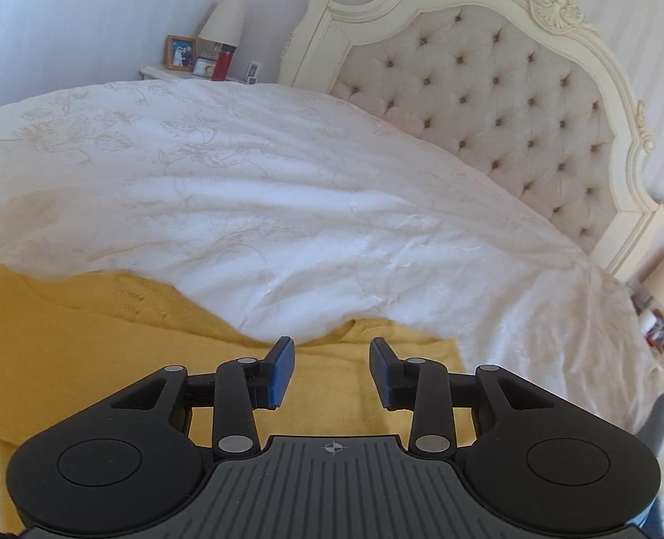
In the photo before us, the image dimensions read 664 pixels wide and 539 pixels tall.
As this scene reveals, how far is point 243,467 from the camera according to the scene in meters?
0.053

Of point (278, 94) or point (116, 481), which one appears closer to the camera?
point (116, 481)

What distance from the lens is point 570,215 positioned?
107.9cm

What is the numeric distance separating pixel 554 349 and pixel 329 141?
66.0cm

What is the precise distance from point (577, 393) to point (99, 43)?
1790 millimetres

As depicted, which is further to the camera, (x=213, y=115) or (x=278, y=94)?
(x=278, y=94)

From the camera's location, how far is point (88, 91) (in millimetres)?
436

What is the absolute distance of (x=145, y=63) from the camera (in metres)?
1.136

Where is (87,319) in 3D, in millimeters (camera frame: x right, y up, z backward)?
(-193, -40, -209)

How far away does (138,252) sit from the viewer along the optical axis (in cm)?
28.2

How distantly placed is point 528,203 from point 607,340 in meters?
0.705

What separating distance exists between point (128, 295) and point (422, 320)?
32.7 cm

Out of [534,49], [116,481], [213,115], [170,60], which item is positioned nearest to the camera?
[116,481]

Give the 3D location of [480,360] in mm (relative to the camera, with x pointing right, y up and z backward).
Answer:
(191, -117, -388)

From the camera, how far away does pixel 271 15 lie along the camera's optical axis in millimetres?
1221

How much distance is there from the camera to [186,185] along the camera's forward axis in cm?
38.5

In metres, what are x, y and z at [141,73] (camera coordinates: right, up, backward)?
(-0.858, 0.884, -1.130)

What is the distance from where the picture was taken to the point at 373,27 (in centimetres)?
106.4

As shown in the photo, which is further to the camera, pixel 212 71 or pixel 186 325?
pixel 212 71

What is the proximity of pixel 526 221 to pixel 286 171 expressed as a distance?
743 mm

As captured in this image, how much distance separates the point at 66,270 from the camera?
22.8cm

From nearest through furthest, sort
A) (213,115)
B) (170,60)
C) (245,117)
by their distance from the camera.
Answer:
(213,115)
(245,117)
(170,60)

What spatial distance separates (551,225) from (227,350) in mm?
1088
